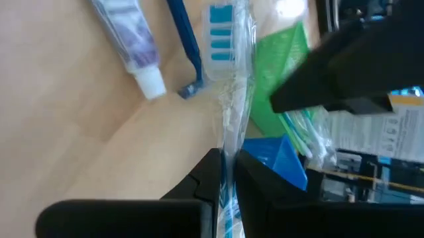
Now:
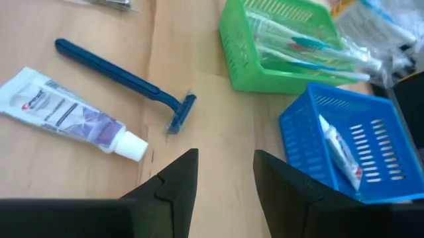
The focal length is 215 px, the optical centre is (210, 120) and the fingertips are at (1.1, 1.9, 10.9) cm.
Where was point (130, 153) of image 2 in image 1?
[146, 88]
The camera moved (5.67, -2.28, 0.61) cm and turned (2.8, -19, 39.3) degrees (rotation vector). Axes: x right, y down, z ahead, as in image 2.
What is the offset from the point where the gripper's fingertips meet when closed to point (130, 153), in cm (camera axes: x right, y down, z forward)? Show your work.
Same point in image 1: (146, 88)
Lens distortion: small
Corrected for the turn = (146, 88) rotated by (-2.8, 19, -39.3) degrees = (212, 122)
Disparity in x = 212 - 130 = 82 px
Pixels from centre = 212 - 210 = 2 px
Depth = (focal length · move right - pixels from centre · move ahead) / disparity = (215 · 5.67 - 2 · 0.61) / 82 = (1219.05 - 1.22) / 82 = 1217.83 / 82 = 14.9 cm
Right of the camera = (x - centre x) · depth / focal length = (130 - 210) · 14.9 / 215 = -5.5 cm
Down from the camera = (y - centre y) · depth / focal length = (153 - 120) · 14.9 / 215 = 2.3 cm
From the fingertips = (right, down, depth) - fingertips = (-5.5, 2.3, 14.9) - (1.1, 1.9, 10.9) = (-6.6, 0.4, 4.0) cm
Between the fingers? no
